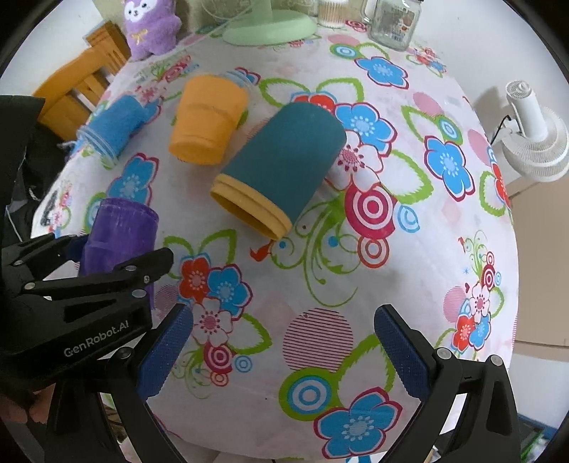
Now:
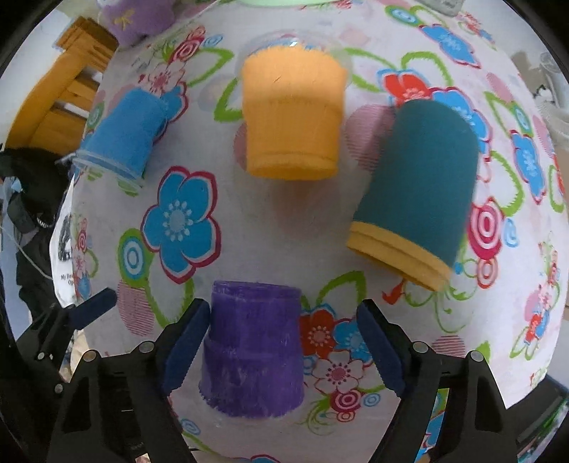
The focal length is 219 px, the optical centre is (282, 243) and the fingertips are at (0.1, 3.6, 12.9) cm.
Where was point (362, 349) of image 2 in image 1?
[231, 301]
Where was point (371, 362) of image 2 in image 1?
[239, 316]
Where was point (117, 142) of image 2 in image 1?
[106, 126]
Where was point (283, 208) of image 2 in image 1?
[193, 182]
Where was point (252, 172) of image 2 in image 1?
[175, 154]
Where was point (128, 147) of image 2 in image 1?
[111, 132]
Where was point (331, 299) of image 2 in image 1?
[209, 249]
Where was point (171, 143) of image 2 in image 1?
[141, 138]
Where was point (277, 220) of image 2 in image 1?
[188, 189]
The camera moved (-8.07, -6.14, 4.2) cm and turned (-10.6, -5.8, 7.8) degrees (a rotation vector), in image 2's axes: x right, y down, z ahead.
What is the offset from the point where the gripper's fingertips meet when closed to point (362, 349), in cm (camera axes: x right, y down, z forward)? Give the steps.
Match in image 1: (231, 301)
Lens distortion: too large to triangulate
Depth by eye ≈ 14.4 cm
Right of the camera ≈ 6.0 cm
Down from the camera ≈ 8.0 cm
Offset = (right, down, depth) - fingertips = (6.0, 8.0, 14.4) - (0.1, 3.6, 12.9) = (5.9, 4.4, 1.5) cm
Is that point where the fingertips would close? no
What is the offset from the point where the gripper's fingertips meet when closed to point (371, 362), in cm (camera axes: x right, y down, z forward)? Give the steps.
Match in image 1: (239, 316)
Lens distortion: too large to triangulate
Depth by eye ≈ 14.3 cm
Right of the camera ≈ 7.0 cm
Down from the camera ≈ 9.2 cm
Offset = (right, down, depth) - fingertips = (7.0, 9.2, 14.3) - (0.1, 3.6, 12.9) = (6.9, 5.6, 1.4) cm
Is that point where the fingertips would close? no
